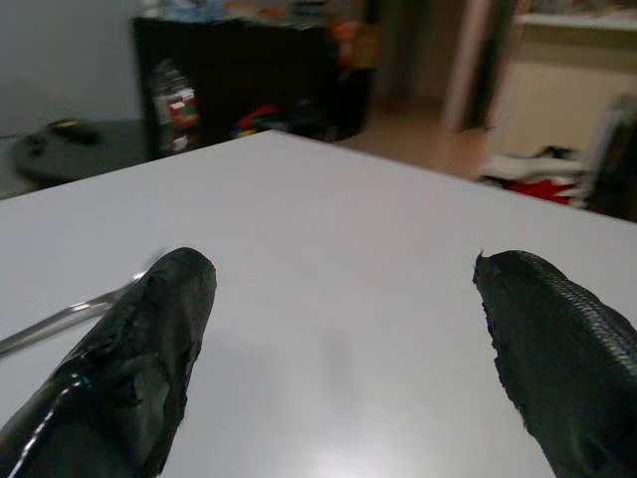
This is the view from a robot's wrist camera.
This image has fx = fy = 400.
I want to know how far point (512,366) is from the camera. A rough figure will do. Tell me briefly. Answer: The depth of point (512,366) is 3 inches.
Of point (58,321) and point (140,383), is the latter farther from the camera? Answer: no
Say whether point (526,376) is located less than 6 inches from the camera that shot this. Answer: yes
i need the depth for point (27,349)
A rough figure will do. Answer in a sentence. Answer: As far as I can tell, point (27,349) is 10 inches from the camera.
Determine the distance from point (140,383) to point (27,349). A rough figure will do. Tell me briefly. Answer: From point (140,383) to point (27,349) it is 10 inches.
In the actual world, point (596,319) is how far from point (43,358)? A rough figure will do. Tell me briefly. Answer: Point (596,319) and point (43,358) are 11 inches apart.
